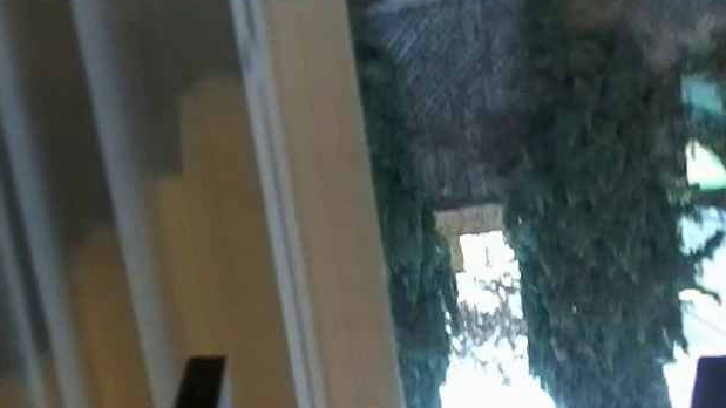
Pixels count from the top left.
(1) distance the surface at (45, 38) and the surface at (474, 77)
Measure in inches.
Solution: 31 inches
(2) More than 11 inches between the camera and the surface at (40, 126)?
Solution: no
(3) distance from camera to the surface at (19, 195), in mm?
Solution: 172 millimetres
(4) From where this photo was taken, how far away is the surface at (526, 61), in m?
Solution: 0.94 metres
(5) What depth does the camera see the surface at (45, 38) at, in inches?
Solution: 7 inches
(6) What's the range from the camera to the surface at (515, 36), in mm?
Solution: 941 millimetres
